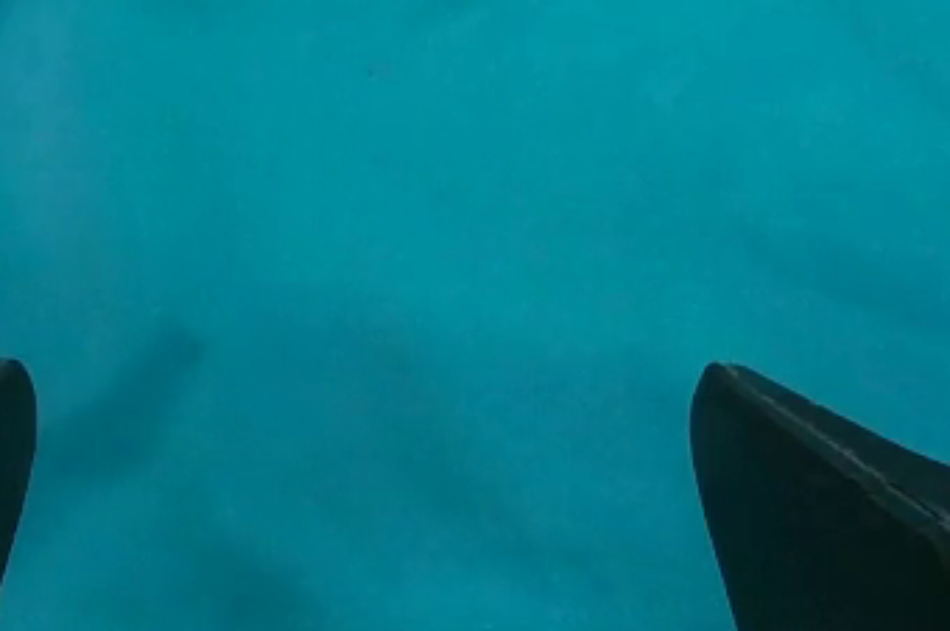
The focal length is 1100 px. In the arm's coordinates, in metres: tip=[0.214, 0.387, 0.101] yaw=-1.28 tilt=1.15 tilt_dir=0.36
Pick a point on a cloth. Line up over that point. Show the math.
Cloth: pixel (484, 1)
Spot straight below the gripper: (412, 438)
Error right in the picture ≈ 0.020 m
Error up in the picture ≈ 0.104 m
Picture right, in the arm's axes = (cos(yaw), sin(yaw)) = (cos(-1.28), sin(-1.28)) = (0.287, -0.958)
Picture up, in the arm's axes = (-sin(yaw), cos(yaw)) = (0.958, 0.287)
Move = error right × picture right + error up × picture up = 0.020 × (0.287, -0.958) + 0.104 × (0.958, 0.287) = (0.105, 0.011) m
New position = tip + move = (0.214, 0.387) + (0.105, 0.011) = (0.319, 0.398) m
Distance to move = √(0.105² + 0.011²) = 0.106 m
Lined up already (within 0.02 m)? 0.106 ≥ 0.02, so no
